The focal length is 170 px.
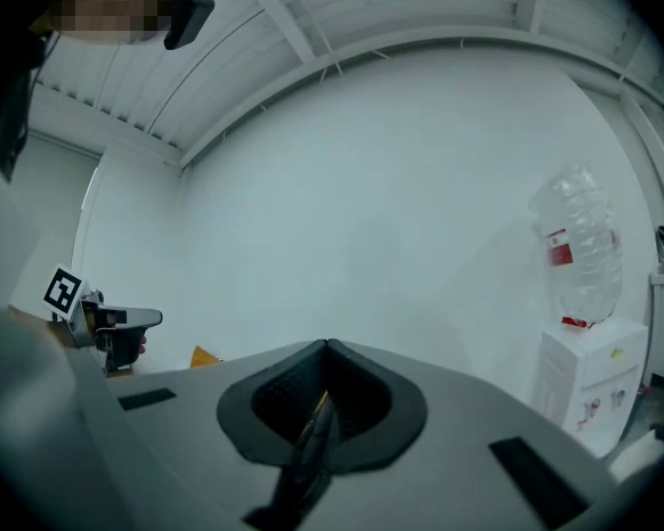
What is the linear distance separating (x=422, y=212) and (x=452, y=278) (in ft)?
0.952

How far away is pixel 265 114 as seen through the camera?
1.173 m

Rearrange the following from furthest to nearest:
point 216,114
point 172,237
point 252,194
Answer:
point 172,237 > point 216,114 > point 252,194

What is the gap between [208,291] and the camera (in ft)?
3.704

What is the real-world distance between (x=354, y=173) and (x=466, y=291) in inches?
28.26

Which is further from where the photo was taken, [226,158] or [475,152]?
[226,158]

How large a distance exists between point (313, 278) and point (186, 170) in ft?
7.368

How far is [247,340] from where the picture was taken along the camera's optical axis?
0.933 meters

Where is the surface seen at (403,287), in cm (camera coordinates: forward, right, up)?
(65.6, 28.2, -8.9)

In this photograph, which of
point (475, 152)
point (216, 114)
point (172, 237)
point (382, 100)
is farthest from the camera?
point (172, 237)

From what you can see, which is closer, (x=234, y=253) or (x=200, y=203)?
(x=234, y=253)

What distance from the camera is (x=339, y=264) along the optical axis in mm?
770

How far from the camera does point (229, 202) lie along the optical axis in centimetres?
115.1

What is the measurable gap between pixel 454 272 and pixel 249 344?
43.67 inches

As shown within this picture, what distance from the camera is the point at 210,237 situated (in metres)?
1.195

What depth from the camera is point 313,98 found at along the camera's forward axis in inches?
38.32

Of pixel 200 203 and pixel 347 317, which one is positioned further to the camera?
pixel 200 203

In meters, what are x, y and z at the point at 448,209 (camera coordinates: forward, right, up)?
(0.608, 0.478, 0.227)

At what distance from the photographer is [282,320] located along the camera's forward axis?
2.801 ft

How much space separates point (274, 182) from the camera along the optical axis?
98.9 cm

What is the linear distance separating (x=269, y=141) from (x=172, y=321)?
1916mm

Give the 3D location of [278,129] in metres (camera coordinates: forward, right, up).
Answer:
(1.057, -0.397, 1.022)

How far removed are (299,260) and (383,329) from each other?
506 millimetres
